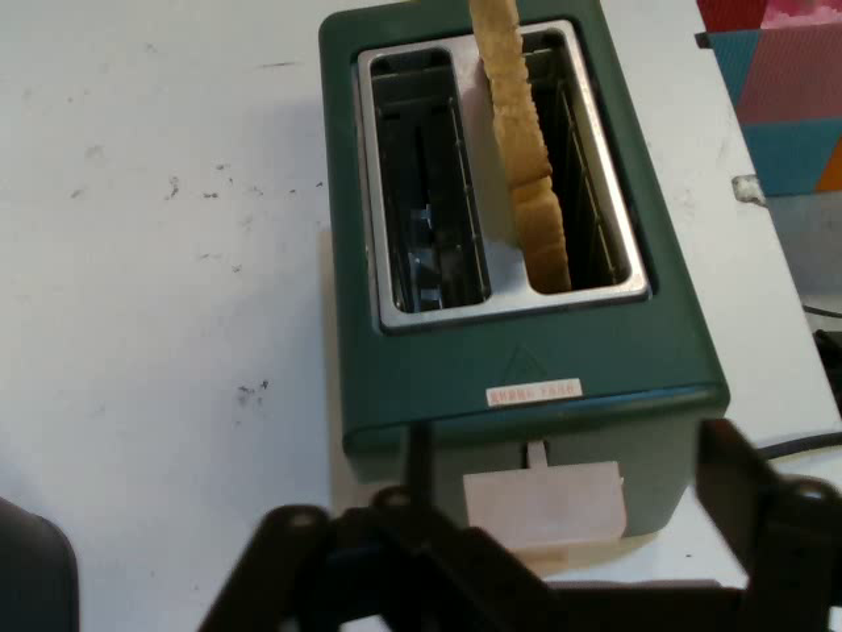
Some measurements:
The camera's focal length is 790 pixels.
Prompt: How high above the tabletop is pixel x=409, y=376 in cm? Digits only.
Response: 16.2

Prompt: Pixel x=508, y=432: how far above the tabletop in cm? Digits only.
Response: 15.8

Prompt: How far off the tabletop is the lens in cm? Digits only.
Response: 40.0

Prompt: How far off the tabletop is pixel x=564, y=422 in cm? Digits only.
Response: 15.9

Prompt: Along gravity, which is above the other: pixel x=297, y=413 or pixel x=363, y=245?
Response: pixel x=363, y=245

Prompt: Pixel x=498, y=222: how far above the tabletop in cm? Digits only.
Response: 16.2

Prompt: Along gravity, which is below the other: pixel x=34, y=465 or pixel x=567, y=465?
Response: pixel x=34, y=465

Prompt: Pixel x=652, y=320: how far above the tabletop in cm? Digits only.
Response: 16.2

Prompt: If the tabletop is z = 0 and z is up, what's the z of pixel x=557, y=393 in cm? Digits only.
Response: 16.3

